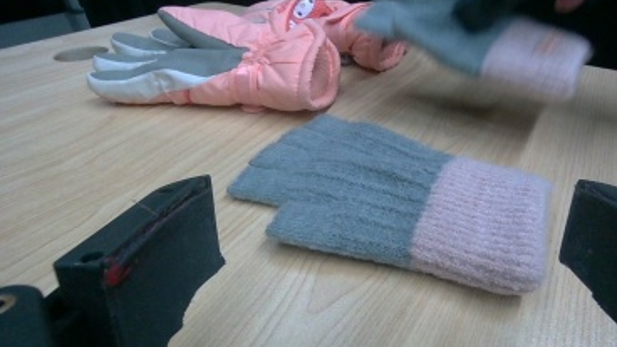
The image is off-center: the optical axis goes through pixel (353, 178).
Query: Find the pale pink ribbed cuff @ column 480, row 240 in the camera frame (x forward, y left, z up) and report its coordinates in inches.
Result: [5.8, -2.0, -1.0]
